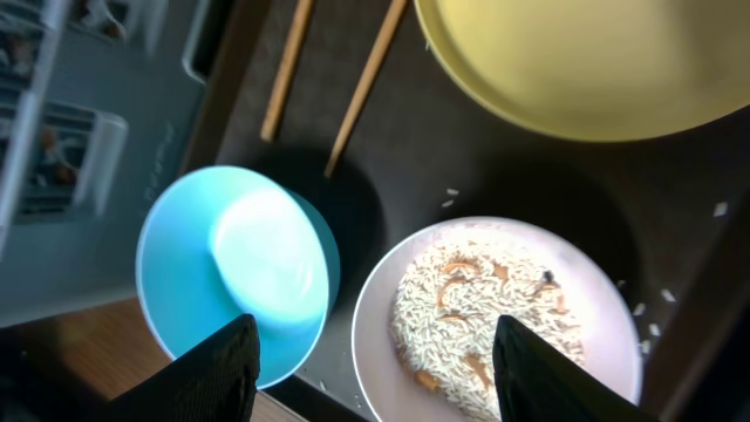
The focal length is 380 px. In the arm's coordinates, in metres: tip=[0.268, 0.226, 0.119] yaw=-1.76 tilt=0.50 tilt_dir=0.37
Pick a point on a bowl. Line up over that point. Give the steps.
Bowl: at (400, 400)
Where the gripper would land: (432, 272)
Error right in the picture ≈ -0.015 m
Error up in the picture ≈ -0.066 m
Picture right, in the arm's axes = (cos(yaw), sin(yaw)) = (cos(-1.76), sin(-1.76)) = (-0.188, -0.982)
Picture up, in the arm's axes = (-sin(yaw), cos(yaw)) = (0.982, -0.188)
Move = error right × picture right + error up × picture up = -0.015 × (-0.188, -0.982) + (-0.066) × (0.982, -0.188) = (-0.062, 0.027) m
Target = tip + move = (0.268, 0.226) + (-0.062, 0.027) = (0.206, 0.253) m
Distance to move = √((-0.062)² + 0.027²) = 0.068 m
Lined up to begin with (within 0.02 m)? 0.068 ≥ 0.02, so no
